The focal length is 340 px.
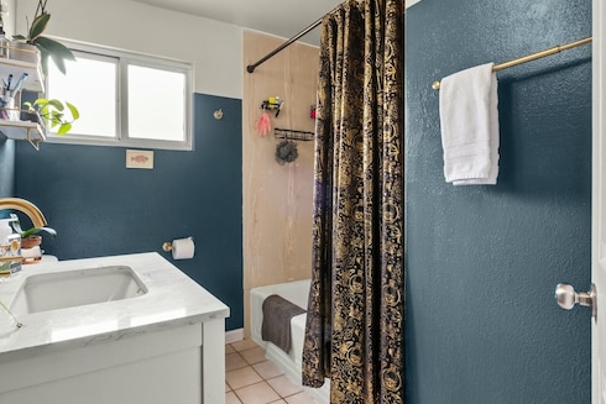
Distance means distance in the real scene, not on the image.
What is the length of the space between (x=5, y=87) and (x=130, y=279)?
102cm

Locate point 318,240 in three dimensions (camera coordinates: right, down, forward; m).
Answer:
(0.08, 0.20, 1.81)

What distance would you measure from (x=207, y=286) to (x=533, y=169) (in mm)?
2176

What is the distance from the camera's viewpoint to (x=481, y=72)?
3.38 feet

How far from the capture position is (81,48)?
6.77ft

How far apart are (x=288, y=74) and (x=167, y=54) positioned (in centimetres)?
100

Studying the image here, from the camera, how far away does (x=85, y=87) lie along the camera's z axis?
6.93 ft

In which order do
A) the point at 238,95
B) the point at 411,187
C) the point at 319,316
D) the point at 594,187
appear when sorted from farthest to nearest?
1. the point at 238,95
2. the point at 319,316
3. the point at 411,187
4. the point at 594,187

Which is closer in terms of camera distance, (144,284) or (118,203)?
(144,284)

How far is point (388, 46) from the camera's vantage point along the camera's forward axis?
4.67 ft

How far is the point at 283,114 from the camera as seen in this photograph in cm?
284

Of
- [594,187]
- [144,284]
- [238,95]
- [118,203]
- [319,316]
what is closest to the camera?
[594,187]

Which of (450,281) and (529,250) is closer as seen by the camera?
(529,250)

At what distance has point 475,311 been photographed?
1135 millimetres

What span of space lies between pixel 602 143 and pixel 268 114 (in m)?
2.36

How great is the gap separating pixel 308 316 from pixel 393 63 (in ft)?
4.27

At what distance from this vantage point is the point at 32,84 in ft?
4.99

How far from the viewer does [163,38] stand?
2.29 meters

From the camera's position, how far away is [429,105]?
4.12 feet

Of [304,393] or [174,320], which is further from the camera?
[304,393]

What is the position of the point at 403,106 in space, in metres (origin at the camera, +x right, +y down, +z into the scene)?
(0.41, -0.40, 1.43)

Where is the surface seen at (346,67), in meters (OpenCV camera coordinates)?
(0.21, -0.67, 1.66)

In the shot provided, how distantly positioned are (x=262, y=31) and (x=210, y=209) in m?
1.50
